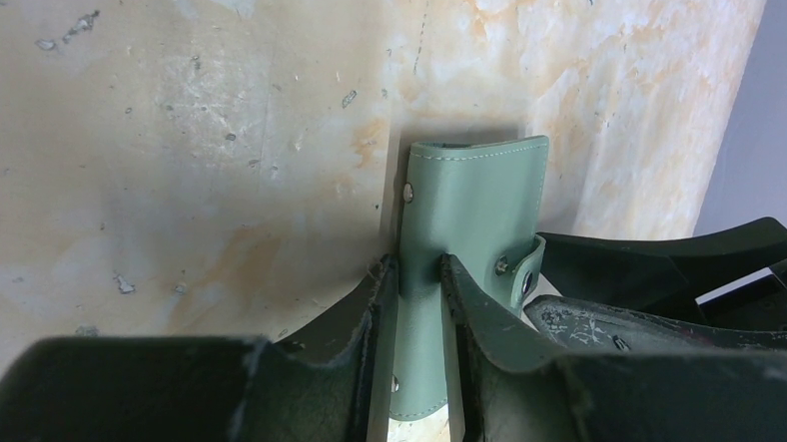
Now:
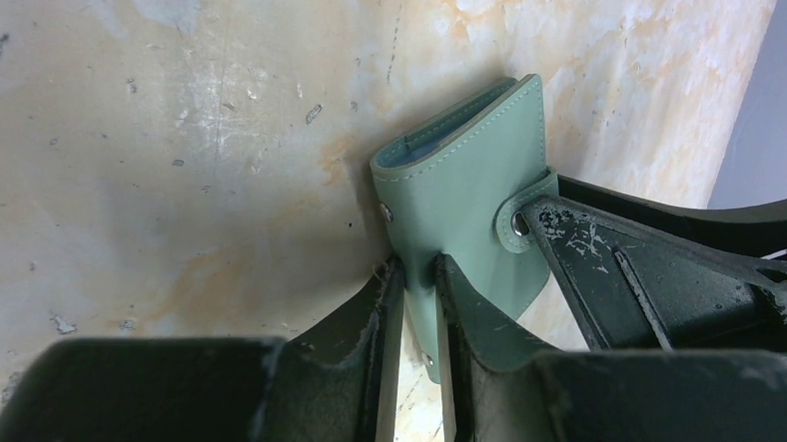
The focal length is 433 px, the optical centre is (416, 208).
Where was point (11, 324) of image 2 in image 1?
[81, 280]
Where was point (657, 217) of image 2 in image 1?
moved
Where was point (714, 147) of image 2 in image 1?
[706, 154]
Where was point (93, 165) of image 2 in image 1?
[159, 134]
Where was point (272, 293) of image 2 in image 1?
[305, 269]
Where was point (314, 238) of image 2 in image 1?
[344, 218]
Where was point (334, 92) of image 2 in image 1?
[367, 79]
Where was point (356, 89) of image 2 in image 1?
[386, 77]
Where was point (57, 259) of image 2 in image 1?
[123, 221]
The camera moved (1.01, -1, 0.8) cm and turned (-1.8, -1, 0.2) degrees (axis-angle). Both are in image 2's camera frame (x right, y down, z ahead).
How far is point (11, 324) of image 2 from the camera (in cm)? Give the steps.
In image 1: (81, 280)
Lens distortion: small
Corrected for the turn = (81, 280) rotated by (1.8, 1, -0.2) degrees = (95, 266)
Parallax in x = 95 - 11 = 84 px
Pixels from centre = 95 - 416 = -321 px
Depth = (focal length * move right - pixels from centre * move ahead) / parallax = (433 * 1.01 - (-321) * 0.8) / 84 = (437.33 - (-256.8)) / 84 = 694.13 / 84 = 8.3 cm
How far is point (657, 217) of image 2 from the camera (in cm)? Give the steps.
In image 1: it moved, so can't triangulate
Estimated depth ~ 18.4 cm
